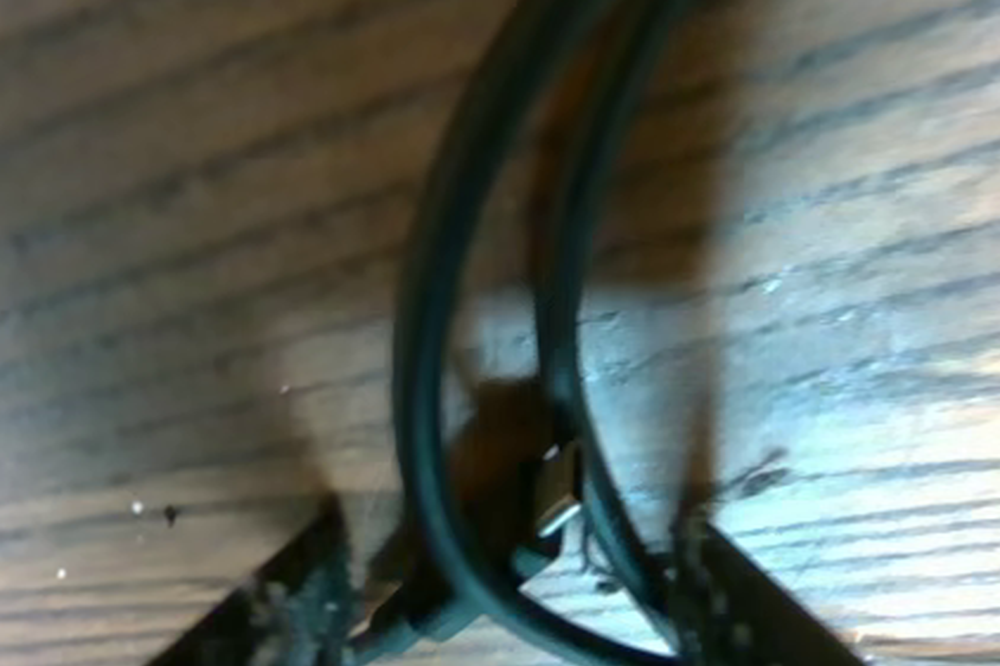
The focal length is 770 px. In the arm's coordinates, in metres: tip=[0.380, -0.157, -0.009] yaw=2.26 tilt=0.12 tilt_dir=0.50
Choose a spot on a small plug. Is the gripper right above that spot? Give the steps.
Small plug: at (553, 496)
Spot straight below the gripper: (512, 556)
Error right in the image ≈ 0.004 m
Error up in the image ≈ 0.015 m
Image right, in the arm's axes = (cos(yaw), sin(yaw)) = (cos(2.26), sin(2.26)) = (-0.636, 0.772)
Image up, in the arm's axes = (-sin(yaw), cos(yaw)) = (-0.772, -0.636)
Move = error right × image right + error up × image up = 0.004 × (-0.636, 0.772) + 0.015 × (-0.772, -0.636) = (-0.014, -0.006) m
Target = tip + move = (0.380, -0.157) + (-0.014, -0.006) = (0.366, -0.163) m
Length of the move = √((-0.014)² + (-0.006)²) = 0.015 m
Lined up (within 0.02 m)? 0.015 < 0.02, so yes
